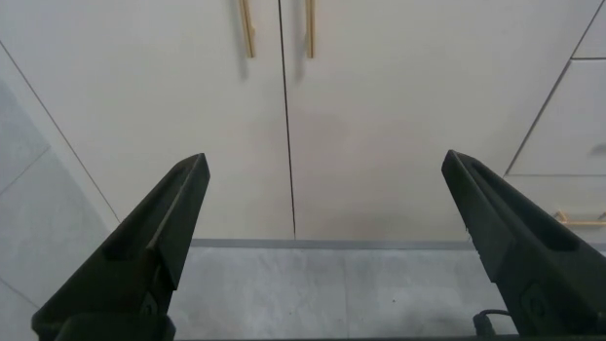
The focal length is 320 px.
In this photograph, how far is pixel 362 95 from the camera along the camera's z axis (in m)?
0.484

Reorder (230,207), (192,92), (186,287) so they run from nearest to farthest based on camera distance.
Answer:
(192,92) → (230,207) → (186,287)

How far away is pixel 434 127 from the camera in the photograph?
0.519 m

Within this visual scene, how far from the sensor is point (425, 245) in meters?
0.832

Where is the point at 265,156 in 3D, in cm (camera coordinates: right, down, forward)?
(-6.8, -2.6, 57.4)

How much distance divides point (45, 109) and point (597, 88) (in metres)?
0.872

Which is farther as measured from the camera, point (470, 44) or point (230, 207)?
point (230, 207)

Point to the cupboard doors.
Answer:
(280,113)

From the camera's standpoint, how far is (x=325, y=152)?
564mm

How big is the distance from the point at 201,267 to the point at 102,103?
1.598ft

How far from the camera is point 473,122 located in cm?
51.0

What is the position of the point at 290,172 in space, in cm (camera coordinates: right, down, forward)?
(-2.3, 0.4, 60.2)

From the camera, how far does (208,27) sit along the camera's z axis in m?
0.424

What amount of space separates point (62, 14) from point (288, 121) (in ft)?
1.109

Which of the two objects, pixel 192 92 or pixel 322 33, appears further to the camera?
pixel 192 92

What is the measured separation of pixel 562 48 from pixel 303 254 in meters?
0.679

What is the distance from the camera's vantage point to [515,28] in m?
0.411

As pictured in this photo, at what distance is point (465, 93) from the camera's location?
1.560ft
